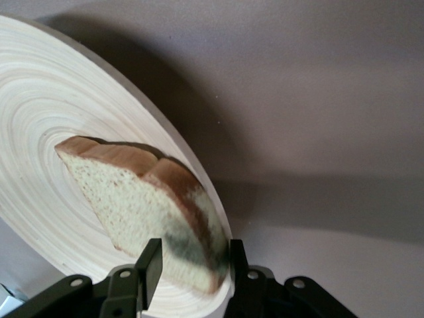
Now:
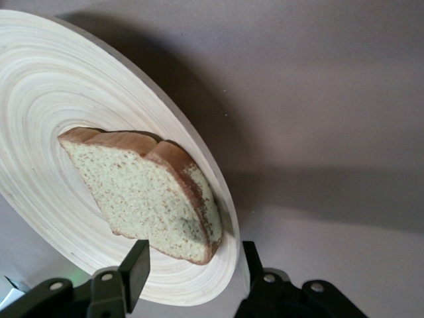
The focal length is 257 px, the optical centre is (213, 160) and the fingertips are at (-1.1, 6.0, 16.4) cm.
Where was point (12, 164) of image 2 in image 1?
[0, 173]
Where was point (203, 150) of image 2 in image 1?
[192, 162]
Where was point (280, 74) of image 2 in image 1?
[276, 79]
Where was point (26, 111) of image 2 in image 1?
[10, 118]
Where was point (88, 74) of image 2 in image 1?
[70, 80]
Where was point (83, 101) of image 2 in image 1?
[69, 109]
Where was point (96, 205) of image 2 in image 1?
[95, 218]
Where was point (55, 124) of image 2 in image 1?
[42, 132]
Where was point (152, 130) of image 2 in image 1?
[140, 140]
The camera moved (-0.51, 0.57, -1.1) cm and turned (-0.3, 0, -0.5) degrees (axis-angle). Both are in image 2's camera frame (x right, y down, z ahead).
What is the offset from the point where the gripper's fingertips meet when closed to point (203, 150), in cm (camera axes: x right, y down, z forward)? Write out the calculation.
Same point in image 1: (192, 162)
Lens distortion: small
Corrected for the turn = (192, 162) rotated by (0.3, 0, 0.5) degrees = (192, 160)
Shift in x = 192 − 203 = -11 px
Pixels from centre = 192 − 213 = -21 px
Depth = (focal length × move right − pixels from centre × move ahead) / shift = (257 × (-0.51) − (-21) × (-1.1)) / (-11) = (-131.07 − 23.1) / (-11) = -154.17 / (-11) = 14.0 cm
Right of the camera = (x − centre x) × depth / focal length = (203 − 213) × 14.0 / 257 = -0.5 cm
Down from the camera = (y − centre y) × depth / focal length = (150 − 160) × 14.0 / 257 = -0.5 cm
Offset = (right, down, depth) − fingertips = (-0.5, -0.5, 14.0) − (-1.1, 6.0, 16.4) = (0.6, -6.5, -2.4) cm
Would the fingertips close on that exact spot? no
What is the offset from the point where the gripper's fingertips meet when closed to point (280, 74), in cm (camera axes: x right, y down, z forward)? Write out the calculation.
Same point in image 1: (276, 79)
Lens distortion: small
Corrected for the turn = (276, 79) rotated by (0.3, 0, 0.5) degrees = (277, 78)
Shift in y = 78 − 74 = 4 px, too small to triangulate
Estimated depth ≈ 14.7 cm
Right of the camera = (x − centre x) × depth / focal length = (280 − 213) × 14.7 / 257 = 3.8 cm
Down from the camera = (y − centre y) × depth / focal length = (74 − 160) × 14.7 / 257 = -4.9 cm
Offset = (right, down, depth) − fingertips = (3.8, -4.9, 14.7) − (-1.1, 6.0, 16.4) = (4.9, -10.9, -1.7) cm
Would the fingertips close on that exact spot? no
